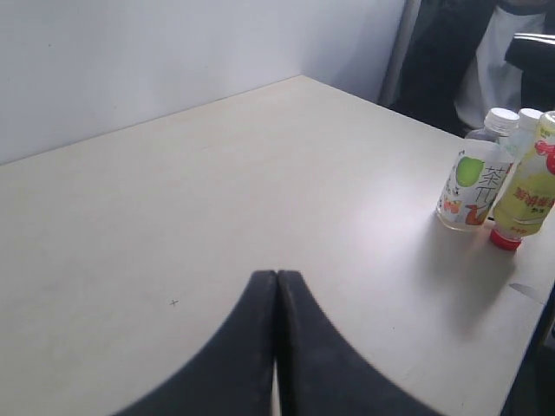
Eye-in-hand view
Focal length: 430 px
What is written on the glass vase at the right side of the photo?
It's not a vase; those are bottles.
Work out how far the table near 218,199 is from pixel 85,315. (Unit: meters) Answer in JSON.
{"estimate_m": 0.247}
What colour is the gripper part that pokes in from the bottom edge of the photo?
The gripper part is black.
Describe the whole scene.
A smooth, pale tabletop fills most of the view and is mostly empty. A few drink bottles with colourful labels are grouped near its right edge, and a dark gripper part reaches in from the bottom.
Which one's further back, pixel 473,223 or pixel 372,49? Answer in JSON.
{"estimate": "pixel 372,49"}
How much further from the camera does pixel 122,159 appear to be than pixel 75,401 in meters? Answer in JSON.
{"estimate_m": 0.324}
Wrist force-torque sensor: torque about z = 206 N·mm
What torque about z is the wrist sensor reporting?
The wrist sensor reports a torque of 206 N·mm about z.
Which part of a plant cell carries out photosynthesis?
The chloroplast
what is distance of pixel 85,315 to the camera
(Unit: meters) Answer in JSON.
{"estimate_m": 0.447}
